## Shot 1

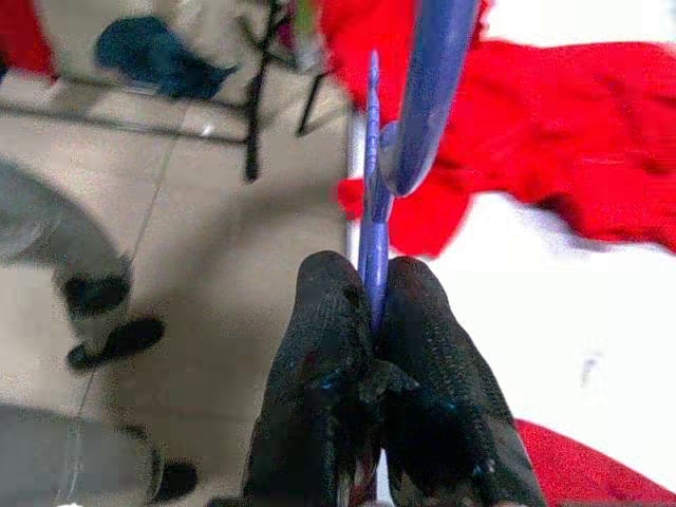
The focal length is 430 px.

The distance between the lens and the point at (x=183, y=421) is thirty-three inches.
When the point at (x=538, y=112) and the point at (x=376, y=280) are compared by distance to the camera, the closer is the point at (x=376, y=280).
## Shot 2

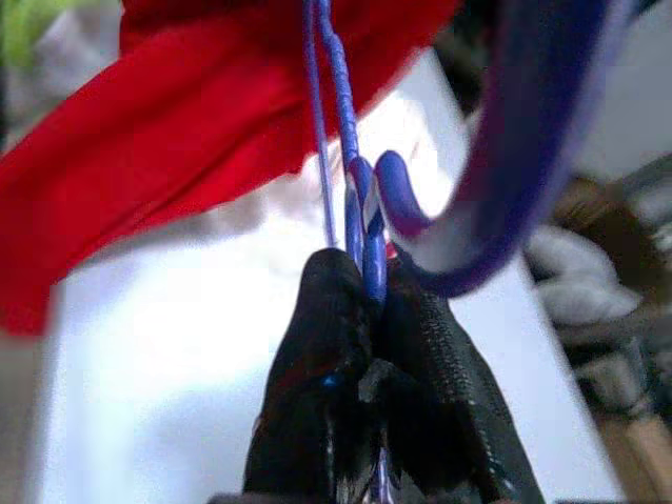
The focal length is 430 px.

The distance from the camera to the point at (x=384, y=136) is twenty inches.
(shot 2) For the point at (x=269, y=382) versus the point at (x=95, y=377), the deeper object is the point at (x=95, y=377).
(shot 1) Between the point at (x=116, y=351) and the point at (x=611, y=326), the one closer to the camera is the point at (x=611, y=326).
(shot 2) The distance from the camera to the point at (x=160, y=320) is eleven inches.
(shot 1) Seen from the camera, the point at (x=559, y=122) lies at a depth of fifteen inches.
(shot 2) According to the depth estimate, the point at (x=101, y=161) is ten inches from the camera.
